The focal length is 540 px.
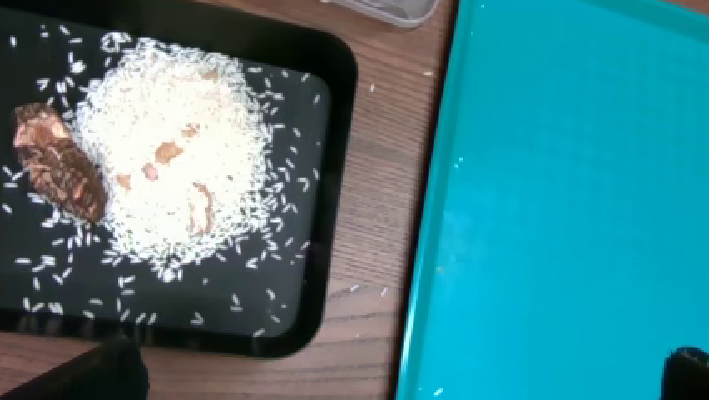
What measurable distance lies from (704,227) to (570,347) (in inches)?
5.79

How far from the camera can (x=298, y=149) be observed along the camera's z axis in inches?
13.41

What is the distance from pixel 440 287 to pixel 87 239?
0.203 meters

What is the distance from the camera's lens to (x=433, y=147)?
1.123 feet

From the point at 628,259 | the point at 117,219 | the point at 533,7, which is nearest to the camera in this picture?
the point at 117,219

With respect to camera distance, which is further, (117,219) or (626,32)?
(626,32)

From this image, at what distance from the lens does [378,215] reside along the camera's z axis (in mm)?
344

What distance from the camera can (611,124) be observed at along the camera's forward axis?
0.385 meters

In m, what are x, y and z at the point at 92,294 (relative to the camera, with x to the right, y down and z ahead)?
(-0.139, 0.050, 0.305)

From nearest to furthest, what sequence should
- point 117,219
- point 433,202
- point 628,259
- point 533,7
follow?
point 117,219, point 433,202, point 628,259, point 533,7

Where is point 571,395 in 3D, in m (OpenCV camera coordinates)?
(0.139, 0.125, 0.337)

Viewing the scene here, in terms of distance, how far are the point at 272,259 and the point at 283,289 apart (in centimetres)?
1.9

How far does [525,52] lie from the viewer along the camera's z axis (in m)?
0.384

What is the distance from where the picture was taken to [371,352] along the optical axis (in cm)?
32.6

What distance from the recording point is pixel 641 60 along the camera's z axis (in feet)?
1.318

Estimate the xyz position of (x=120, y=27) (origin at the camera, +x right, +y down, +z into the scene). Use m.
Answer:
(-0.140, -0.104, 0.334)

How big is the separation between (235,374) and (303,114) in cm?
15.8

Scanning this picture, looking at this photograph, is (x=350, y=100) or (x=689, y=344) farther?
(x=689, y=344)

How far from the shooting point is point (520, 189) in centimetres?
36.1

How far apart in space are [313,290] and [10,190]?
172 mm

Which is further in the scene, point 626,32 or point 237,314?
point 626,32

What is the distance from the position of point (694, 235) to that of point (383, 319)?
0.242 meters

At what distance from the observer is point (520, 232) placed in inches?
13.97
